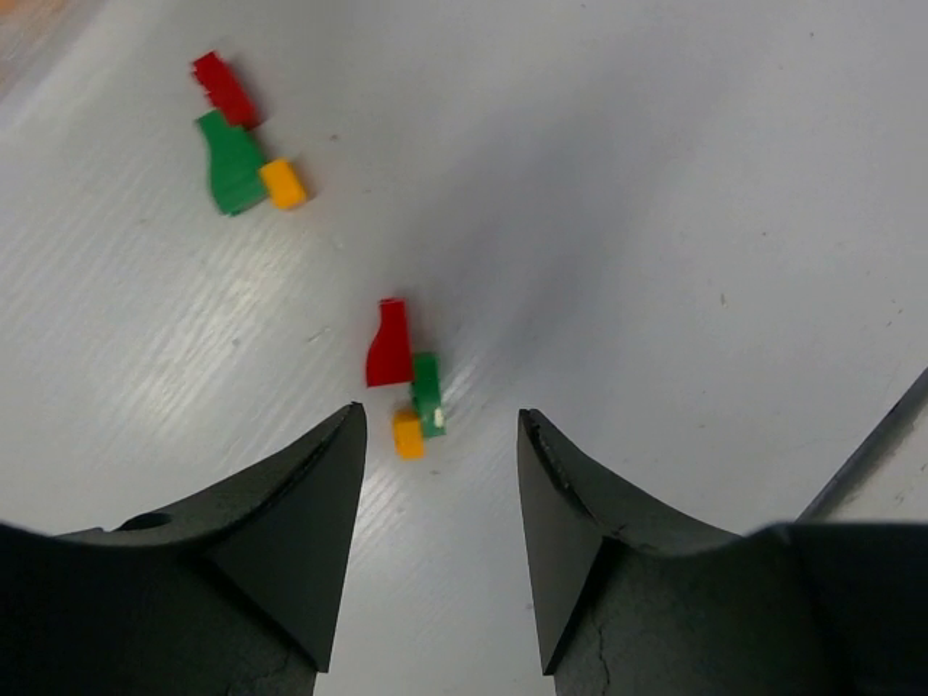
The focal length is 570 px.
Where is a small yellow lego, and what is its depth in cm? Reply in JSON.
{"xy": [287, 195], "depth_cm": 20.3}
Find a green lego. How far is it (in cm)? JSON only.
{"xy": [237, 187], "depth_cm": 20.0}
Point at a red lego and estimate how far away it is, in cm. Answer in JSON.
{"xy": [218, 79], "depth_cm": 19.3}
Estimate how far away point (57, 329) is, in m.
0.214
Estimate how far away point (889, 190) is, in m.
0.254
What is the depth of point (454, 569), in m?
0.258
